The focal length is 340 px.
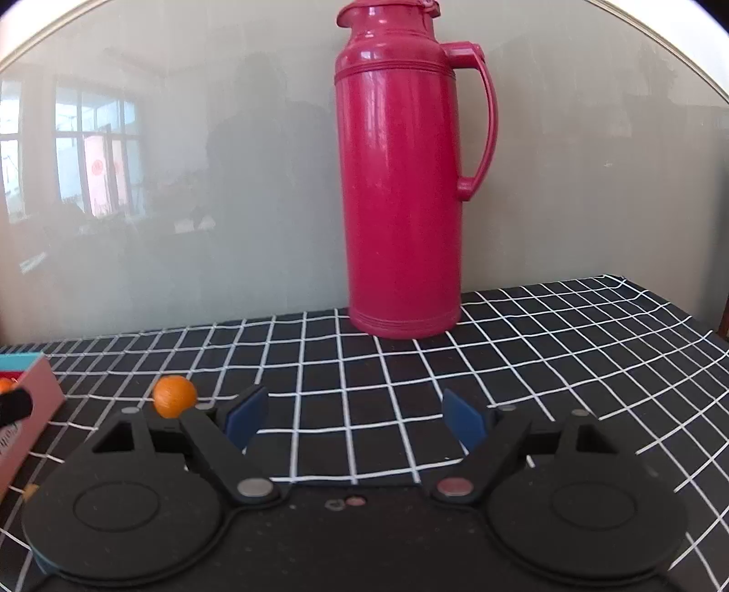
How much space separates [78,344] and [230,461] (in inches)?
19.56

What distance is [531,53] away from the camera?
0.347m

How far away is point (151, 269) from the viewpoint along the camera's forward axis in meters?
0.417

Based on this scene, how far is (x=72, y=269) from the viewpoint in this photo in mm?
394

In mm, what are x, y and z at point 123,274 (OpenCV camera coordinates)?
(-346, -53, 413)

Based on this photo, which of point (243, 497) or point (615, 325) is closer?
point (243, 497)

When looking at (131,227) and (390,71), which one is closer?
(390,71)

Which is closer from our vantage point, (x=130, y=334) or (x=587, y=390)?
(x=587, y=390)

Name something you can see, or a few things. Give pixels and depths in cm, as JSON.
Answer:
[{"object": "pink thermos", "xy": [400, 182], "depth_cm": 30.6}]

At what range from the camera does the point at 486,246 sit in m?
0.459

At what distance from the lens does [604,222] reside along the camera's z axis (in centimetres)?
46.4

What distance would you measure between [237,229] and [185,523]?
1.369 feet

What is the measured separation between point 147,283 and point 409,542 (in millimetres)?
497

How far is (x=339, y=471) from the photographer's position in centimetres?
20.5

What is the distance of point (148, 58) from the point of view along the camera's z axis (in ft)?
0.974

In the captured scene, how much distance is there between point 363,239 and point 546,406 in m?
0.238

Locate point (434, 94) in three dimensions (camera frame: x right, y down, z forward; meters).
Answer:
(0.073, -0.205, 0.269)

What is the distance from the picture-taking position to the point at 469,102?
37.3cm
